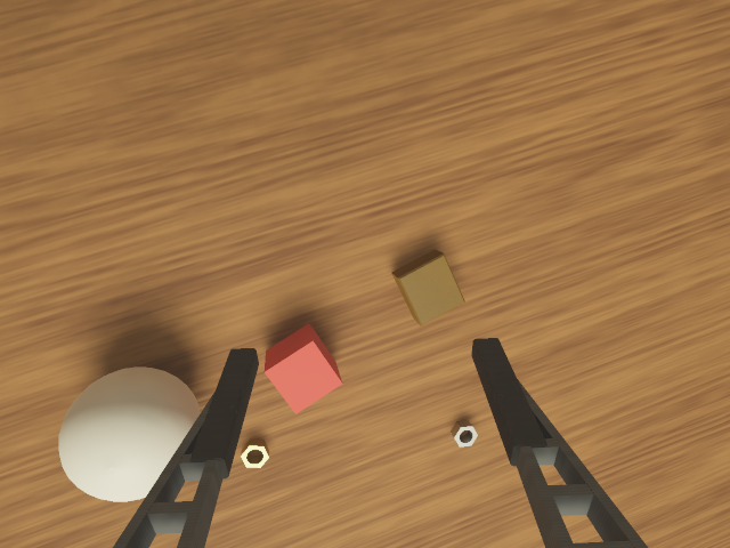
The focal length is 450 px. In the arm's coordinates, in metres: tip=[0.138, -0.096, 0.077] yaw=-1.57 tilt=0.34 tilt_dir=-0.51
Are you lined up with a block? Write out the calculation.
Block: at (428, 287)
Where the gripper would land: (327, 276)
Offset right in the image ~ 0.049 m
Offset up in the image ~ -0.006 m
Image right, in the arm's axes = (cos(yaw), sin(yaw)) = (cos(-1.57), sin(-1.57)) = (0.001, -1.000)
Image up, in the arm's axes = (-sin(yaw), cos(yaw)) = (1.000, 0.001)
Move = offset right * image right + offset up * image up = 0.049 * (0.001, -1.000) + (-0.006) * (1.000, 0.001) = (-0.006, -0.049) m
Target = tip + move = (0.138, -0.096) + (-0.006, -0.049) = (0.132, -0.145) m
Length of the move = sqrt((-0.006)**2 + (-0.049)**2) = 0.049 m
Lined up (within 0.02 m)? 0.049 >= 0.02, so no
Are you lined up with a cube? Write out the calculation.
Cube: at (301, 369)
Where the gripper would land: (327, 276)
Offset right in the image ~ -0.018 m
Offset up in the image ~ -0.037 m
Image right, in the arm's axes = (cos(yaw), sin(yaw)) = (cos(-1.57), sin(-1.57)) = (0.001, -1.000)
Image up, in the arm's axes = (-sin(yaw), cos(yaw)) = (1.000, 0.001)
Move = offset right * image right + offset up * image up = -0.018 * (0.001, -1.000) + (-0.037) * (1.000, 0.001) = (-0.037, 0.018) m
Target = tip + move = (0.138, -0.096) + (-0.037, 0.018) = (0.101, -0.078) m
Length of the move = sqrt((-0.037)**2 + 0.018**2) = 0.041 m
Lined up (within 0.02 m)? 0.041 >= 0.02, so no
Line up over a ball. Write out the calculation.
Ball: at (126, 432)
Where the gripper would land: (327, 276)
Offset right in the image ~ -0.089 m
Offset up in the image ~ -0.044 m
Image right, in the arm's axes = (cos(yaw), sin(yaw)) = (cos(-1.57), sin(-1.57)) = (0.001, -1.000)
Image up, in the arm's axes = (-sin(yaw), cos(yaw)) = (1.000, 0.001)
Move = offset right * image right + offset up * image up = -0.089 * (0.001, -1.000) + (-0.044) * (1.000, 0.001) = (-0.044, 0.089) m
Target = tip + move = (0.138, -0.096) + (-0.044, 0.089) = (0.094, -0.007) m
Length of the move = sqrt((-0.044)**2 + 0.089**2) = 0.099 m
Already lined up (within 0.02 m)? 0.099 >= 0.02, so no
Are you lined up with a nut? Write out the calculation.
Nut: at (251, 459)
Where the gripper would land: (327, 276)
Offset right in the image ~ -0.048 m
Offset up in the image ~ -0.097 m
Image right, in the arm's axes = (cos(yaw), sin(yaw)) = (cos(-1.57), sin(-1.57)) = (0.001, -1.000)
Image up, in the arm's axes = (-sin(yaw), cos(yaw)) = (1.000, 0.001)
Move = offset right * image right + offset up * image up = -0.048 * (0.001, -1.000) + (-0.097) * (1.000, 0.001) = (-0.097, 0.048) m
Target = tip + move = (0.138, -0.096) + (-0.097, 0.048) = (0.041, -0.048) m
Length of the move = sqrt((-0.097)**2 + 0.048**2) = 0.108 m
Lined up (within 0.02 m)? 0.108 >= 0.02, so no
